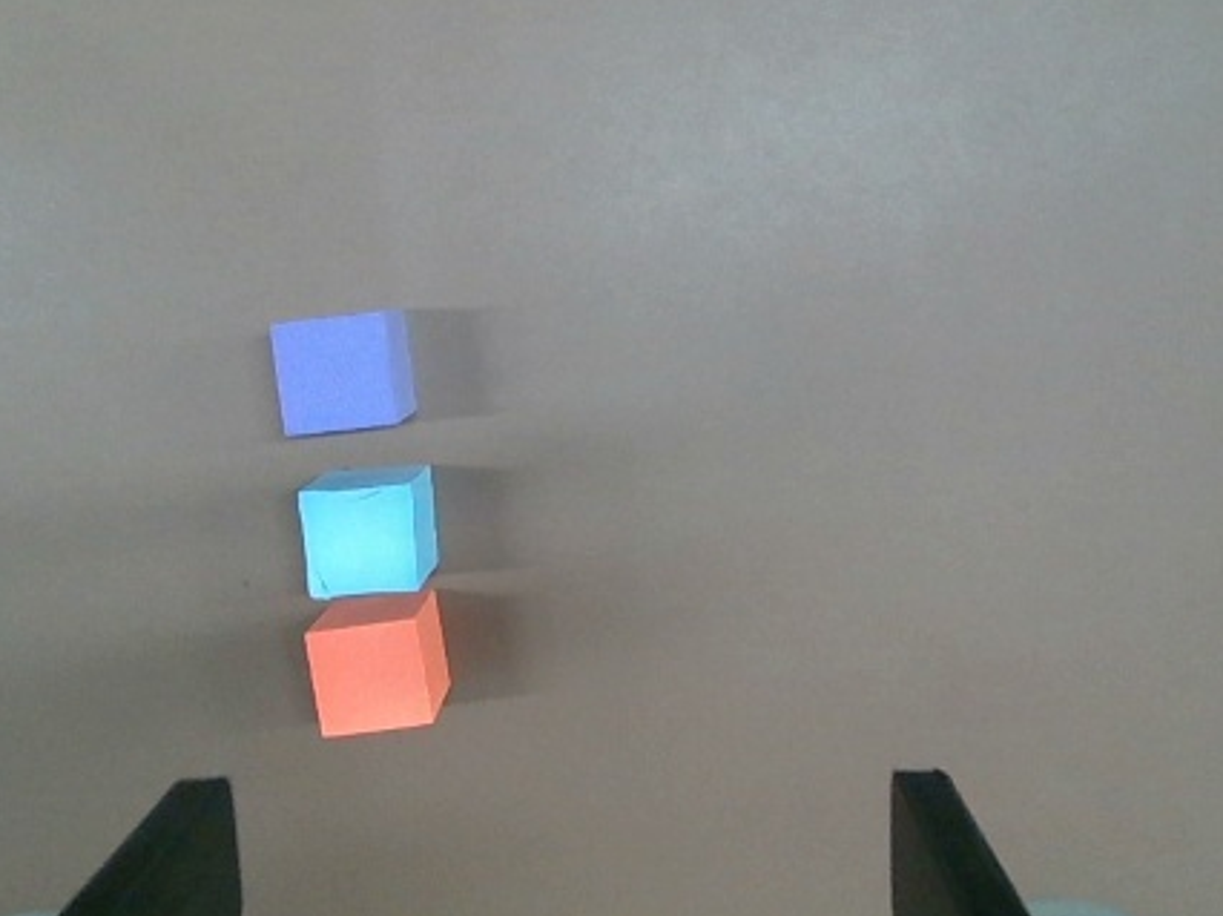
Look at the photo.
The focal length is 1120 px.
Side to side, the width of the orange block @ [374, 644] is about three inches.
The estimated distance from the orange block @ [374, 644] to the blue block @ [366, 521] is three inches.
